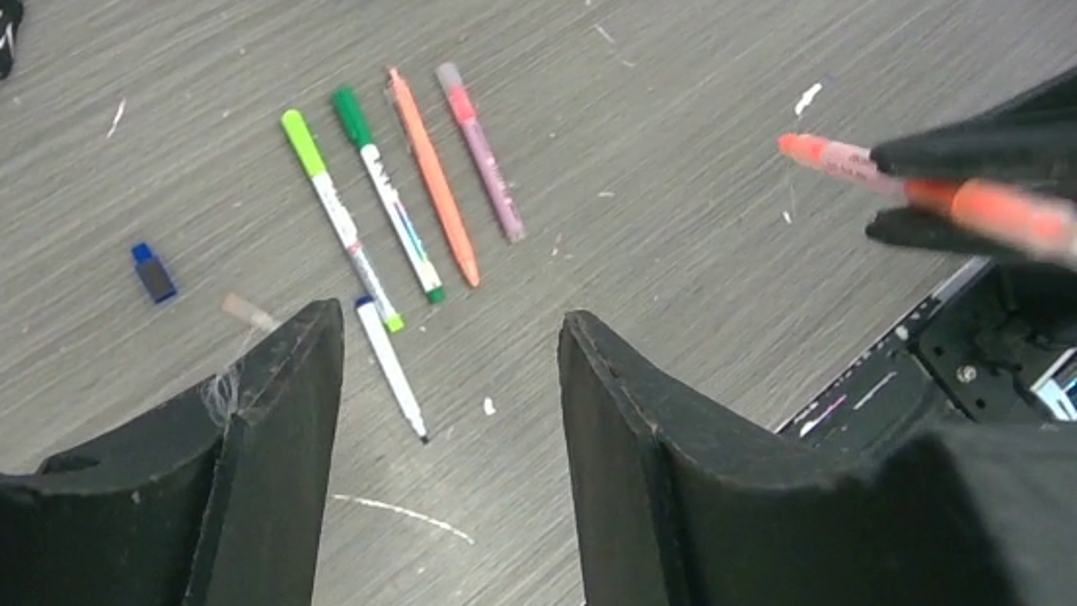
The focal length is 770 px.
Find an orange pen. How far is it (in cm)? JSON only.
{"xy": [425, 154], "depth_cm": 45.7}
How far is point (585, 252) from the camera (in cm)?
46.6
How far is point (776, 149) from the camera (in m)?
0.509
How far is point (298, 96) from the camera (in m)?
0.462
